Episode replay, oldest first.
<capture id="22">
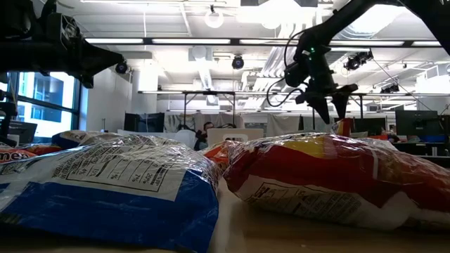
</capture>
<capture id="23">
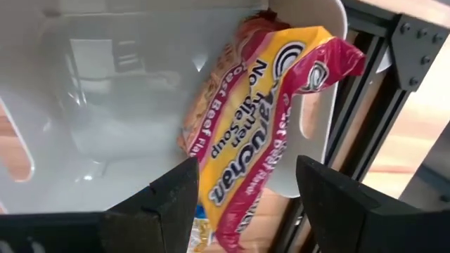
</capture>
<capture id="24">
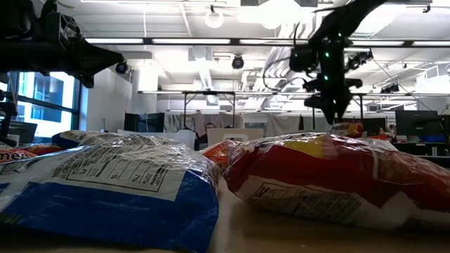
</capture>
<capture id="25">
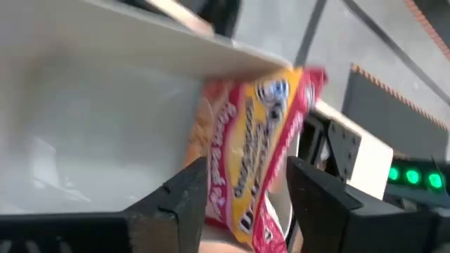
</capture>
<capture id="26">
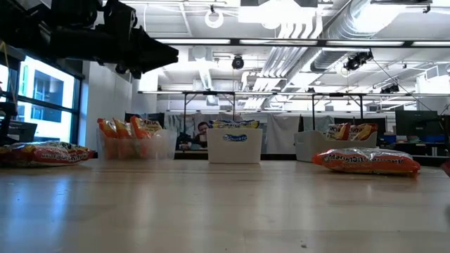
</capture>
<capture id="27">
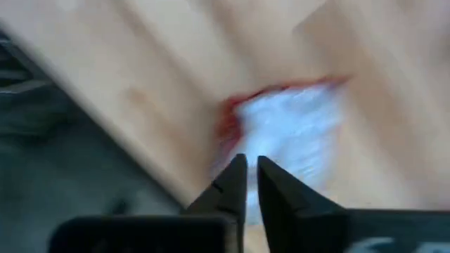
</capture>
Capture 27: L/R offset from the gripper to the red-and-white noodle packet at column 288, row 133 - Right 0.041 m
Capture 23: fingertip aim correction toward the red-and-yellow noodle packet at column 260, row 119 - Right 0.006 m, up 0.016 m
